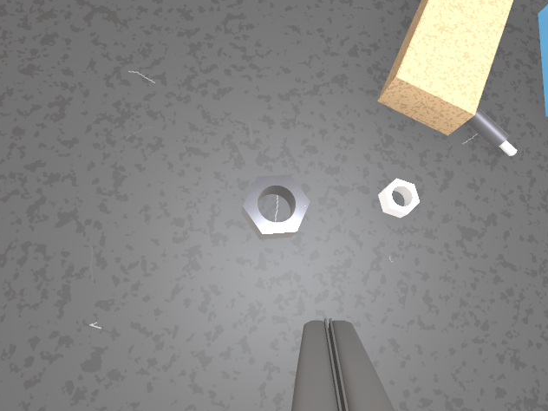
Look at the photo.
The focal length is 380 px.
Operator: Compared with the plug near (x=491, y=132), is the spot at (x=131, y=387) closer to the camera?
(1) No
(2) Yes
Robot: (2) Yes
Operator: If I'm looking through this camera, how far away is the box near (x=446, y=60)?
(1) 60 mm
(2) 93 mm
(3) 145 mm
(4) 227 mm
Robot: (4) 227 mm
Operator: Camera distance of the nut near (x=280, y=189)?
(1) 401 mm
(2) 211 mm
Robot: (2) 211 mm
